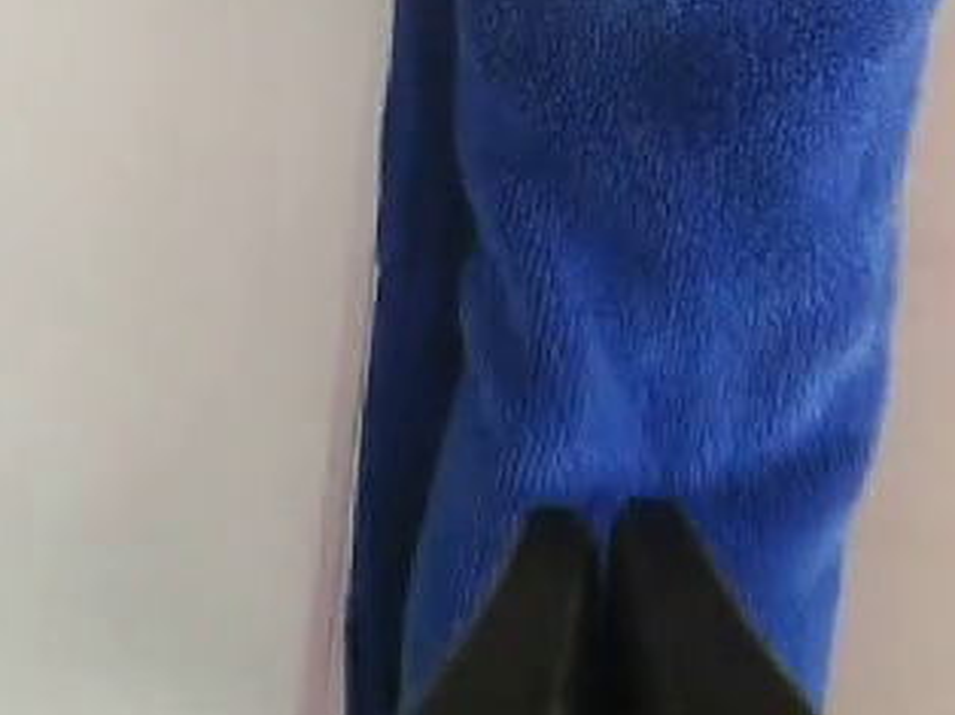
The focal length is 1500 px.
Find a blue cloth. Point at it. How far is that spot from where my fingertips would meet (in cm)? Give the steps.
Where the fingertips would meet: at (606, 613), depth: about 12.0 cm
Blue cloth: at (655, 80), depth: about 20.2 cm
Ahead = object depth - fingertip depth = 20.2 - 12.0 = 8.2 cm
Right of the fingertips: about 0.6 cm
Down from the fingertips: about -5.0 cm
Distance = sqrt(ahead^2 + right^2 + down^2) = sqrt(8.2^2 + 0.6^2 + (-5.0)^2) = 9.6 cm
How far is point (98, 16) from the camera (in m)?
0.248
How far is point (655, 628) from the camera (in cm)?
9.5
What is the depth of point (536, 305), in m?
0.210
